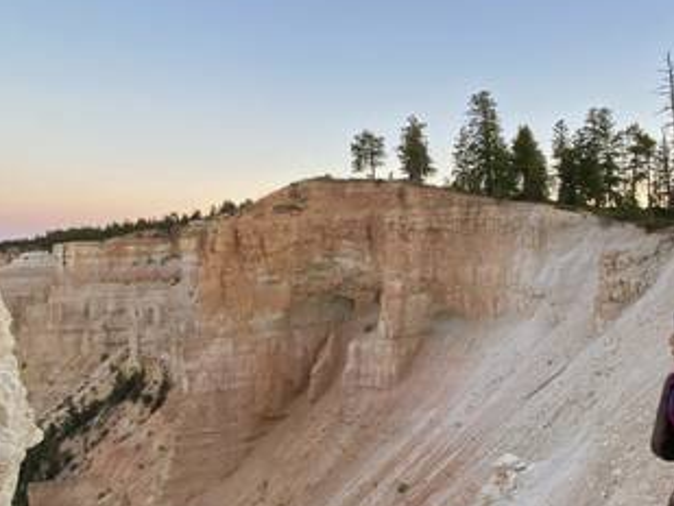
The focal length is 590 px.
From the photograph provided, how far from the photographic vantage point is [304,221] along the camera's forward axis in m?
30.9

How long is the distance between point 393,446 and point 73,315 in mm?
27429

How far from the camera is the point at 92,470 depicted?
110 ft

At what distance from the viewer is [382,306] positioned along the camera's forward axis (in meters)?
28.2

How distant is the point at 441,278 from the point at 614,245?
8.42 meters

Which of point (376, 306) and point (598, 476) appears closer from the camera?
point (598, 476)

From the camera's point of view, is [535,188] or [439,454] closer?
[439,454]

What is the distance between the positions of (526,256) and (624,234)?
4.40 meters

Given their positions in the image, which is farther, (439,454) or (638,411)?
(439,454)

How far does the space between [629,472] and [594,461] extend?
147 centimetres

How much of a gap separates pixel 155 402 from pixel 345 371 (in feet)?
42.8

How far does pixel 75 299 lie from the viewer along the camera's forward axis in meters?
43.2

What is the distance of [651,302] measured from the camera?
15.5m

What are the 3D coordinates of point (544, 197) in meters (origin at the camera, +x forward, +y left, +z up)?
(40.62, -15.13, 3.99)

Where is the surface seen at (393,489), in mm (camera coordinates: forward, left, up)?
(19274, -2044, -7764)

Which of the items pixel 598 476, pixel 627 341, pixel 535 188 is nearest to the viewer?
pixel 598 476

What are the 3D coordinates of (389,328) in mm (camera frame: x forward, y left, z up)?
(27548, -2724, -3520)

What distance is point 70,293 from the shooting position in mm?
43238

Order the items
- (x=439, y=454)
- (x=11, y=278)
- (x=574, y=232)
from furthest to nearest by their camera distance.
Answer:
(x=11, y=278), (x=574, y=232), (x=439, y=454)

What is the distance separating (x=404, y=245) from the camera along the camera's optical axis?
93.2 feet

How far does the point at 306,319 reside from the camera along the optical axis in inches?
1246

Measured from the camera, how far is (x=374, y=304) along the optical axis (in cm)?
3050

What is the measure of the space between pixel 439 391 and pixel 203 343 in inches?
498
